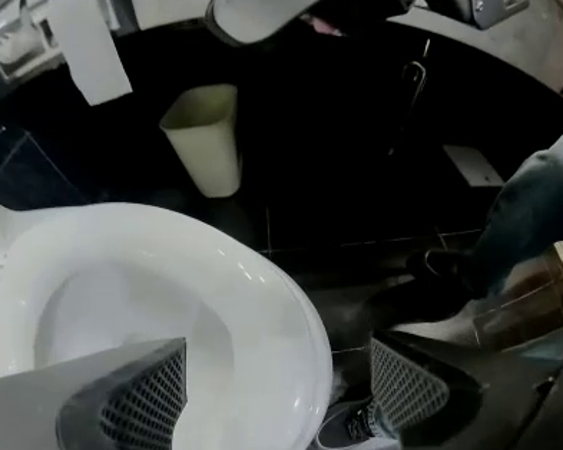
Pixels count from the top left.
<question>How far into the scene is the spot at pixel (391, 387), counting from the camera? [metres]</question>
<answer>About 0.069 metres.</answer>
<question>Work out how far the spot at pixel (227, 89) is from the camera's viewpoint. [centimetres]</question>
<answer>Estimated at 65.6 centimetres.</answer>
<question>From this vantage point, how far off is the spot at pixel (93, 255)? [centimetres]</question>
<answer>Close to 23.6 centimetres.</answer>
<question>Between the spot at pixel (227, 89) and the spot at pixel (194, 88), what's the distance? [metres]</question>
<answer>I get 0.116 metres.</answer>
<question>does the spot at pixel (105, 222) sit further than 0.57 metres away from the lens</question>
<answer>No.</answer>
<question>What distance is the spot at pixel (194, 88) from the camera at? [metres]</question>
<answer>Looks like 0.646 metres.</answer>
